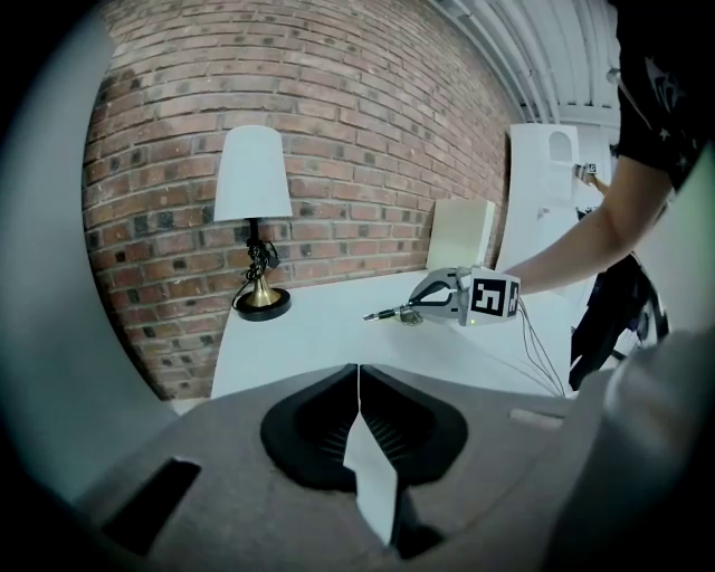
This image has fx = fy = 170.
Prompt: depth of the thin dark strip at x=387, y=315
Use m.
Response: 0.384 m

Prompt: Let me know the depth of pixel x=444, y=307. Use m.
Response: 0.304 m

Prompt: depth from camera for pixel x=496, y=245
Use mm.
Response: 1245 mm

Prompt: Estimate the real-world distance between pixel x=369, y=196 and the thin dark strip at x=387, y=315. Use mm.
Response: 389 mm

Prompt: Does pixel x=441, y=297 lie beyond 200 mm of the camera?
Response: yes

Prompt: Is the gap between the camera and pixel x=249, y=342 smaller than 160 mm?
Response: no

